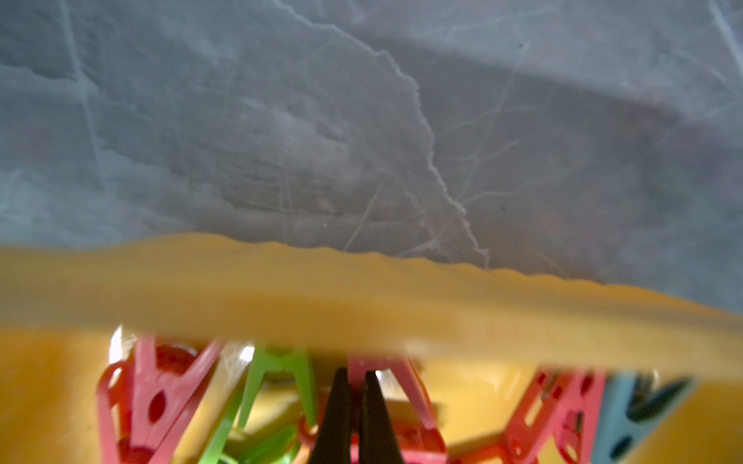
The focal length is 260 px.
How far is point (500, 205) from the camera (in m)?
0.097
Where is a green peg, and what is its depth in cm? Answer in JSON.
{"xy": [292, 361], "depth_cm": 8.8}
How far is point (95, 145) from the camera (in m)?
0.078
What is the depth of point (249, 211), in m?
0.087
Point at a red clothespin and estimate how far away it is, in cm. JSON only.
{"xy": [158, 389], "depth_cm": 8.0}
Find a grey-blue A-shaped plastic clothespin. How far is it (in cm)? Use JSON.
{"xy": [630, 418], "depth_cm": 9.5}
